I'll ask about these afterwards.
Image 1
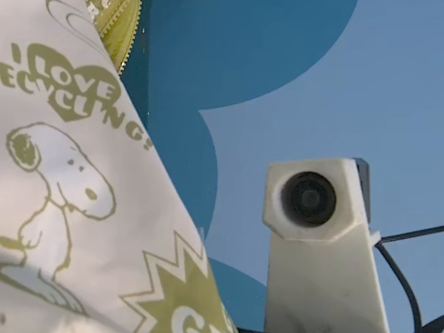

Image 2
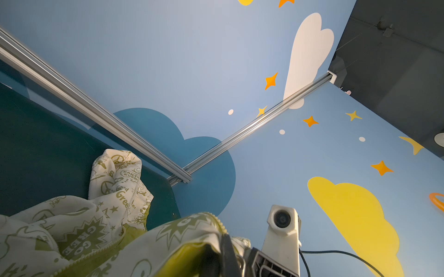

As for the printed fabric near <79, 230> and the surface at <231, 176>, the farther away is the surface at <231, 176>.
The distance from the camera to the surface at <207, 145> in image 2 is 72.1 cm.
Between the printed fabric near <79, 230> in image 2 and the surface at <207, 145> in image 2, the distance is 54.2 cm.
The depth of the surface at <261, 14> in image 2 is 40.6 cm.
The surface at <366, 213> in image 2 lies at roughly 53.3 cm from the camera.
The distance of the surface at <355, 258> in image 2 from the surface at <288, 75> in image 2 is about 64.4 cm.
